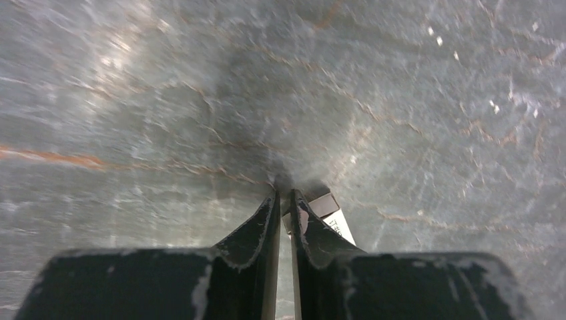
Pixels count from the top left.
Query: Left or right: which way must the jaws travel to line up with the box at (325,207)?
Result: right
